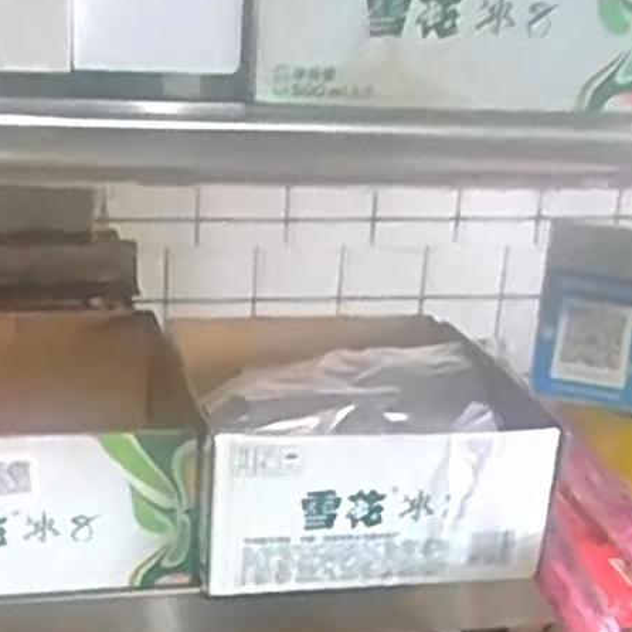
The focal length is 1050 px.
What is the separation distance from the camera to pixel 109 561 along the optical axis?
595 mm

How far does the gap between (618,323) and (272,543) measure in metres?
0.374

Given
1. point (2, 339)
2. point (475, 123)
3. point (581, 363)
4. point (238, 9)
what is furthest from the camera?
point (581, 363)

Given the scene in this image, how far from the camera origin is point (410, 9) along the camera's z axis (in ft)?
1.674

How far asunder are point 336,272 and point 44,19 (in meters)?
0.794

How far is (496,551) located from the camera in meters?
0.636

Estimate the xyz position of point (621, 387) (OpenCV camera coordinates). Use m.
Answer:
(0.232, 0.055, 0.810)

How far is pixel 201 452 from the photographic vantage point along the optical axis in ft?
1.935

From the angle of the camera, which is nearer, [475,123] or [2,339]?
[475,123]

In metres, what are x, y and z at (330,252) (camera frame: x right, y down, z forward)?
(0.017, -0.073, 1.229)

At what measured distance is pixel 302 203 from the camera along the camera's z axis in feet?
3.905

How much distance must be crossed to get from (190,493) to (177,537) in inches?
1.12

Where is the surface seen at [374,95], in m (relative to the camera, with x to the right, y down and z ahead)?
(0.029, -0.108, 0.522)

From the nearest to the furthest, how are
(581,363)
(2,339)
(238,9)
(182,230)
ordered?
(238,9), (2,339), (581,363), (182,230)

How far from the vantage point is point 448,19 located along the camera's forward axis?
20.32 inches

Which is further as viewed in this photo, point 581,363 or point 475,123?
point 581,363

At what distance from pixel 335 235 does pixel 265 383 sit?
51.0cm

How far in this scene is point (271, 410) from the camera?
0.707m

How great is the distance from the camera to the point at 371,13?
0.507m

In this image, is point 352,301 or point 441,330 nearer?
point 441,330

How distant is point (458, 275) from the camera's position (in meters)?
1.290

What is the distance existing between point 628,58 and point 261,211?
674mm

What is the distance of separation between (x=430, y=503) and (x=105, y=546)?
18.8 centimetres
